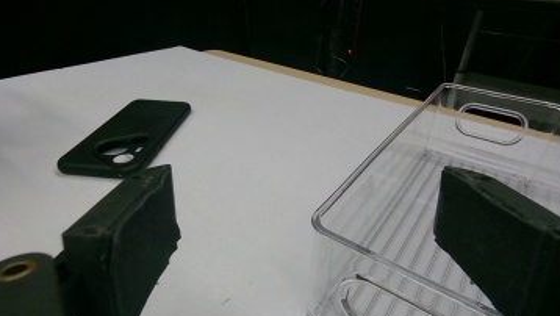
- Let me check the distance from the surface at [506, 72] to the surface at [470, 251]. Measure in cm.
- 180.9 cm.
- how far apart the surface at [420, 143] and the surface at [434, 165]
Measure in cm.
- 3.7 cm.
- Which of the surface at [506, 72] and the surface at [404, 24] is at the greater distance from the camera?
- The surface at [404, 24].
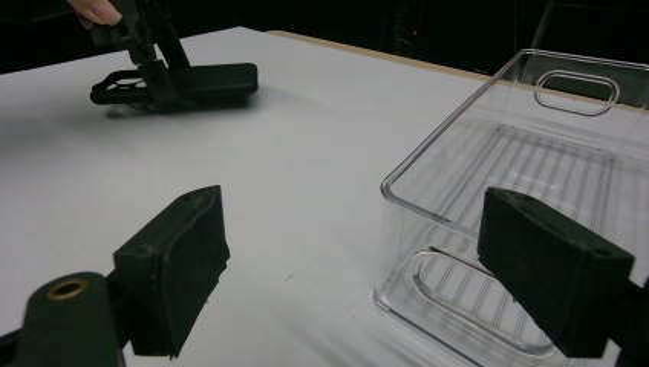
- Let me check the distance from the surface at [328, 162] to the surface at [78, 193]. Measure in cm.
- 19.2 cm.
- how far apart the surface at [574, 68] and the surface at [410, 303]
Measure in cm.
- 25.4 cm.
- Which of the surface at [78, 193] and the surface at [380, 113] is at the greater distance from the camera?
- The surface at [380, 113].
